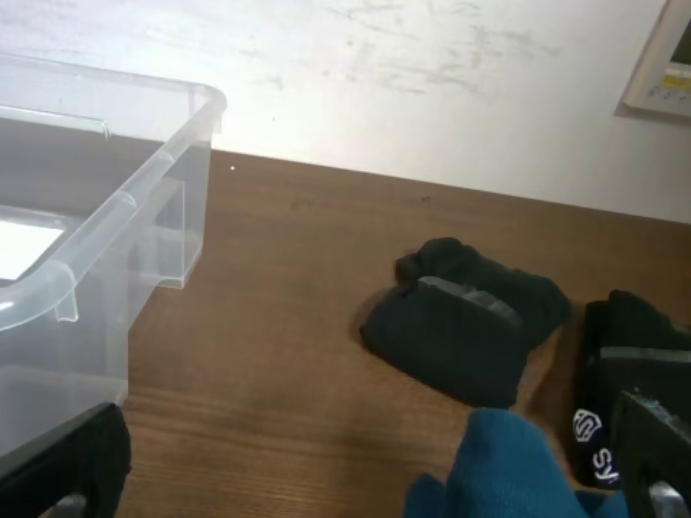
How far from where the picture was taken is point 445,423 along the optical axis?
302mm

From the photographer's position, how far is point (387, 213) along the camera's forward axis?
21.15 inches

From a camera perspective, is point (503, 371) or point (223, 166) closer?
point (503, 371)

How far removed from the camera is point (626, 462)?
0.261 ft

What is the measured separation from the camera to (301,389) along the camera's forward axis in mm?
308

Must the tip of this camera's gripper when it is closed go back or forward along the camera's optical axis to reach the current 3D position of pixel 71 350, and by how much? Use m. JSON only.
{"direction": "forward", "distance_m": 0.119}

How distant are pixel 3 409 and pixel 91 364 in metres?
0.042

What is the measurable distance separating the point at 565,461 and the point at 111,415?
0.292m

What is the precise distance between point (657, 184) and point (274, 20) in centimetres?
54.4

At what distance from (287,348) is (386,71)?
373 mm

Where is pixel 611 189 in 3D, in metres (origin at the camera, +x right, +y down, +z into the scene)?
(0.365, -0.096, 0.633)

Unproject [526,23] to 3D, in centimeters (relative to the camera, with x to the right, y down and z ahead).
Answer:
(20.5, -26.7, 52.3)

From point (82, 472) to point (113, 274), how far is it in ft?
0.553

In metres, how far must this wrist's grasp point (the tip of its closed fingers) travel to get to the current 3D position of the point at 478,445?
0.096

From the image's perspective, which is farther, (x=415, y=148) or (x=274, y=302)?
(x=415, y=148)

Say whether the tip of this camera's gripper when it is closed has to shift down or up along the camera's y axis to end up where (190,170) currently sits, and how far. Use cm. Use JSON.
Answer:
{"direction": "up", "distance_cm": 9.5}

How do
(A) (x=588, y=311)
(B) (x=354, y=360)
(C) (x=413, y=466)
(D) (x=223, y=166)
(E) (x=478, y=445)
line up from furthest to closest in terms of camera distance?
(D) (x=223, y=166) → (A) (x=588, y=311) → (B) (x=354, y=360) → (C) (x=413, y=466) → (E) (x=478, y=445)

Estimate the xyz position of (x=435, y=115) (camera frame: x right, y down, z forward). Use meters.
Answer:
(0.113, -0.180, 0.583)

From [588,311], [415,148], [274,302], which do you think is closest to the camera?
[274,302]

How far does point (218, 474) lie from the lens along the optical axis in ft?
0.822

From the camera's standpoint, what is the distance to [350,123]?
1.936ft

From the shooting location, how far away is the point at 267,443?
271 millimetres

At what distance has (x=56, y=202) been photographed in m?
0.411

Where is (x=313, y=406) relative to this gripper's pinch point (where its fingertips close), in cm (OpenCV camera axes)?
(-2.1, 5.9, 20.2)

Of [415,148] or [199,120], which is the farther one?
[415,148]

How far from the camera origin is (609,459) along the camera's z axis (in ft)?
0.280

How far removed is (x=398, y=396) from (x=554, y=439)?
0.106 m
